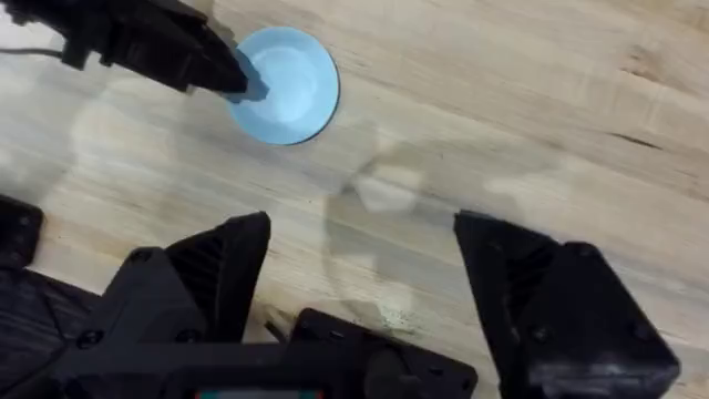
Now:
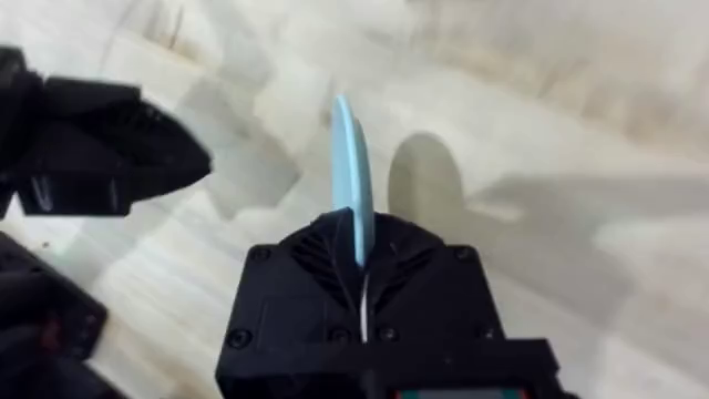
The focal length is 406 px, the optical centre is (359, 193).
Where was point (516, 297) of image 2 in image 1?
[437, 120]
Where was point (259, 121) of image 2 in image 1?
out of view
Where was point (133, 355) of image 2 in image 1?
[81, 251]
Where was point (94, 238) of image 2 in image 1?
[8, 141]
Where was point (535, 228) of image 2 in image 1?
[446, 60]
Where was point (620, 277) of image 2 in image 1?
[513, 89]
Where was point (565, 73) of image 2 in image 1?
out of view
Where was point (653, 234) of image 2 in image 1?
[532, 50]
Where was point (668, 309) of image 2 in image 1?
[547, 109]
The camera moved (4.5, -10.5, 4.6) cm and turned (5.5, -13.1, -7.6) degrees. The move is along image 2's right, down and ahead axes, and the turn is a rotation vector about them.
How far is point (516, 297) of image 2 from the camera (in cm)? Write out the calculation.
Match in image 1: (437, 120)
Lens distortion: small
With the camera's turn undone = (437, 120) rotated by (-5.5, 13.1, 7.6) degrees = (545, 174)
Parallax in y = 174 − 297 = -123 px
Pixels from centre = 174 − 193 = -19 px
Depth = (focal length × move down − pixels from centre × move ahead) / parallax = (406 × (-10.5) − (-19) × 4.6) / (-123) = (-4263 − (-87.4)) / (-123) = -4175.6 / (-123) = 33.9 cm
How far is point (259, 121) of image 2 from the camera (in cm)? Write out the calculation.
Match in image 1: out of view, so can't triangulate
Depth by eye ≈ 40.2 cm
